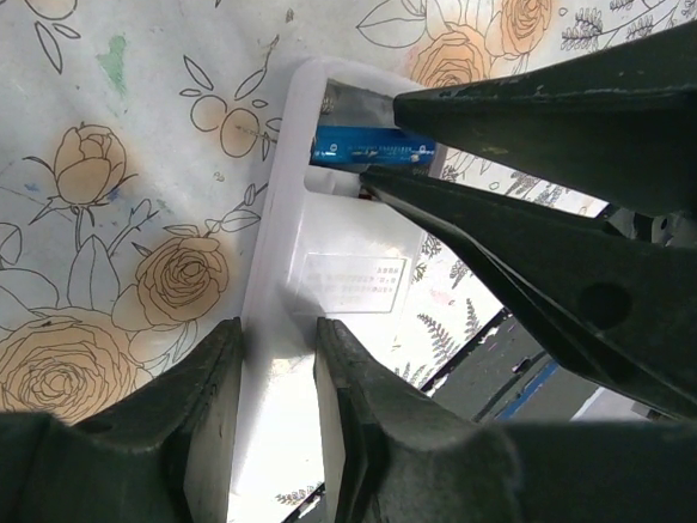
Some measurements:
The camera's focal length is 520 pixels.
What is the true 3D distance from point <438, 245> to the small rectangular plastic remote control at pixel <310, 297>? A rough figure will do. 7 cm.
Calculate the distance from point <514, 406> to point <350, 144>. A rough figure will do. 19 cm.
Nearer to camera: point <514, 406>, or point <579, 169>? Point <579, 169>.
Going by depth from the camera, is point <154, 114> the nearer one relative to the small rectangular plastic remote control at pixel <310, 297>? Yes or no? Yes.
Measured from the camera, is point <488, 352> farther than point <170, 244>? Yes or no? Yes.
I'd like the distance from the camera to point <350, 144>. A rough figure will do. 14 cm.
